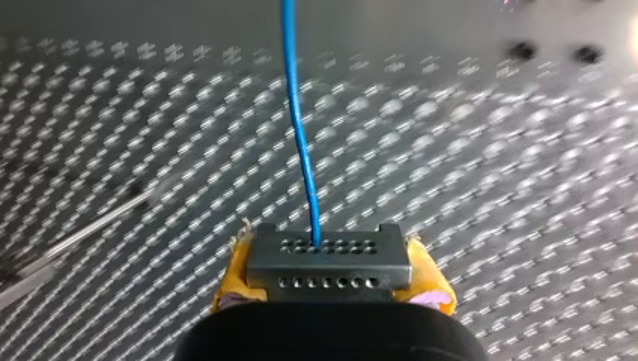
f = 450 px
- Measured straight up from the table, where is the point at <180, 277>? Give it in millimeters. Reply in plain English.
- It's 0 mm up.
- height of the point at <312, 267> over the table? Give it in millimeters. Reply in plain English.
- Its height is 174 mm.
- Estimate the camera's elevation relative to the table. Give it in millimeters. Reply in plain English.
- It's 265 mm up.
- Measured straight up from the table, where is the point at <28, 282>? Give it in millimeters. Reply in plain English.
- It's 119 mm up.
